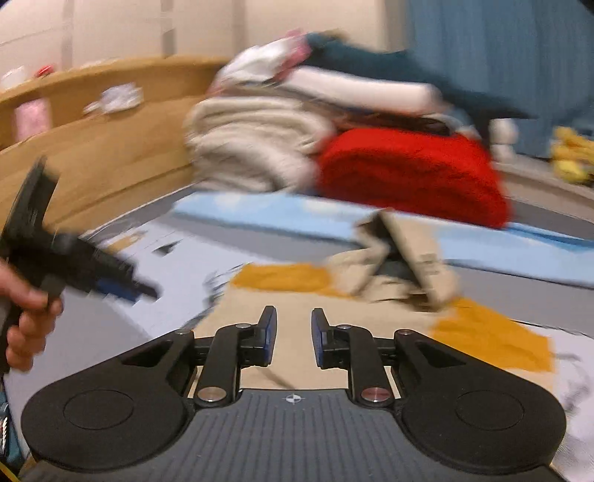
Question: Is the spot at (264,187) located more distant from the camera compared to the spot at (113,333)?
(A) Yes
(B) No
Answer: A

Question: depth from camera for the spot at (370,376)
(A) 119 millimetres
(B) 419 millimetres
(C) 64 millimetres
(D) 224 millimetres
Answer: C

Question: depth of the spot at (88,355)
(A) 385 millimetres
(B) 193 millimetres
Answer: A

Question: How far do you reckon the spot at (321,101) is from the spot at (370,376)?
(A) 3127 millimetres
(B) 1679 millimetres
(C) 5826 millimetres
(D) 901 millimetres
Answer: D

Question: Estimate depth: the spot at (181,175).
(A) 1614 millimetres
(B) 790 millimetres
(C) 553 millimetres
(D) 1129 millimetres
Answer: D

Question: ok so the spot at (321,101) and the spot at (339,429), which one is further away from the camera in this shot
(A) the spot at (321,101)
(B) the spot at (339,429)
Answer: A

